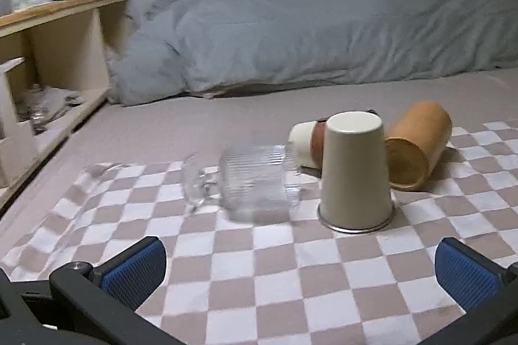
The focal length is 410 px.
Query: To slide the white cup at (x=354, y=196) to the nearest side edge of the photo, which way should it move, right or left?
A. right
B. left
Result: A.
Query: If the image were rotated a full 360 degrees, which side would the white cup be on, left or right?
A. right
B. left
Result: A.
